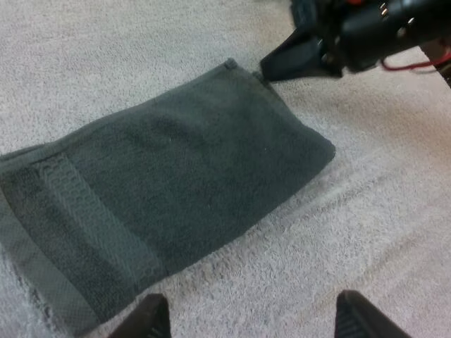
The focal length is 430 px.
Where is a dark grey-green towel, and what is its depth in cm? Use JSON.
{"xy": [115, 205], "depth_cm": 33.5}
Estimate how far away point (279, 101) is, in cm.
45.4
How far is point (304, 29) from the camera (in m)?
0.355
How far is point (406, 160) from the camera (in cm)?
49.0
